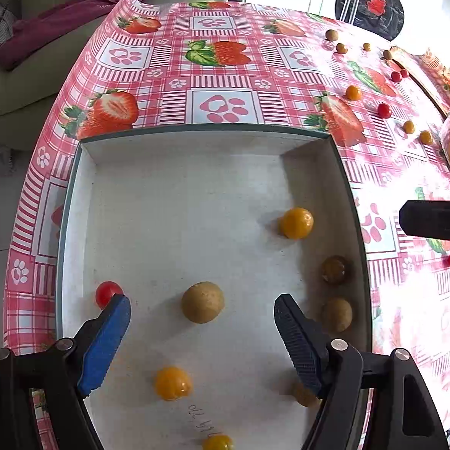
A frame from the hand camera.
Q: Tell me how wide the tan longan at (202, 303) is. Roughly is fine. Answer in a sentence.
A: My estimate is 3 centimeters.
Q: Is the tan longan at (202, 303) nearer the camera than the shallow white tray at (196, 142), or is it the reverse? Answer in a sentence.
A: That would be the tan longan.
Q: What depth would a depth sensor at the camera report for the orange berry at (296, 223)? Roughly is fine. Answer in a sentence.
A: The orange berry at (296, 223) sits about 16 centimeters away.
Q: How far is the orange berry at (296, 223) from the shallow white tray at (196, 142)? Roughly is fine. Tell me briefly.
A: Close to 10 centimeters.
